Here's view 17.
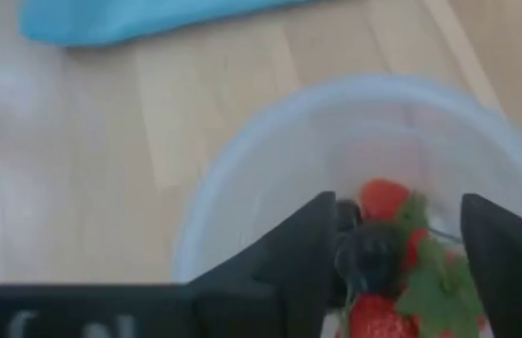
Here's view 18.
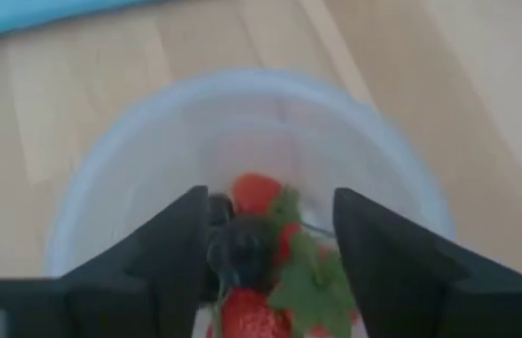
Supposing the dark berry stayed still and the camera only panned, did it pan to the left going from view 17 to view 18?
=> No
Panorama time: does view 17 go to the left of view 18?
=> Yes
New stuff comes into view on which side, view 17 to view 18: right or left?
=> Right
